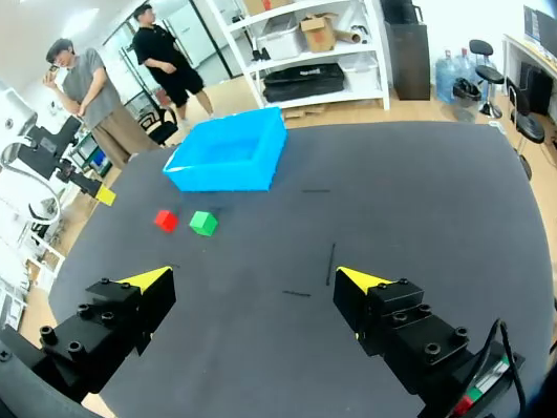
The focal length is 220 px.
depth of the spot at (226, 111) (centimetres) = 239
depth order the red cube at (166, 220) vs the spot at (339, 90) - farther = spot at (339, 90)
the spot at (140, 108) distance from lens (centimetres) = 199
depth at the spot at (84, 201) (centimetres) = 232
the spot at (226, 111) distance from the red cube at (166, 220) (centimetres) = 234
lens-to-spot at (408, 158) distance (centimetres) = 32
